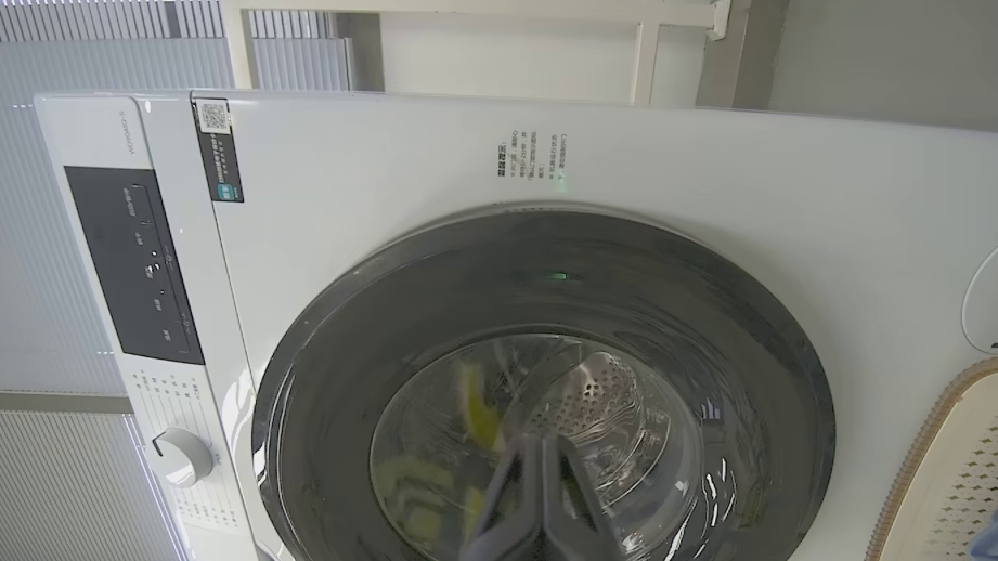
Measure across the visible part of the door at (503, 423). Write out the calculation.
Physical size ≈ 42.7 cm
Edges: (256, 423), (836, 425)
Apparent size = √((836 - 256)² + (425 - 423)²) = 580 px
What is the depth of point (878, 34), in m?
0.682
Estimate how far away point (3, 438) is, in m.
1.811
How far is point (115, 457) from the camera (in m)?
1.801
